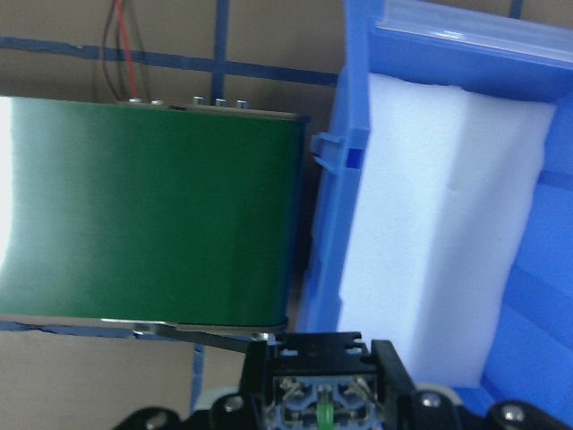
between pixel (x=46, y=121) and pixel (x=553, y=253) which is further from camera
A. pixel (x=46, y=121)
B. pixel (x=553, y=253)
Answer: B
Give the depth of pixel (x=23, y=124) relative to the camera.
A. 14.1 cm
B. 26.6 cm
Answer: B
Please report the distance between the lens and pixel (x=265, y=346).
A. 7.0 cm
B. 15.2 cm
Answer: B
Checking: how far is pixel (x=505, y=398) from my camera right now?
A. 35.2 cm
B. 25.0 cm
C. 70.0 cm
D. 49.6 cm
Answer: A
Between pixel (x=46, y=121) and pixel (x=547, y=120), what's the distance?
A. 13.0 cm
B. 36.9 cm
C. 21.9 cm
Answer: B
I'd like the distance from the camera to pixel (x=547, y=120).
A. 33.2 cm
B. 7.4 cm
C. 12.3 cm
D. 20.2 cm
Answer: A
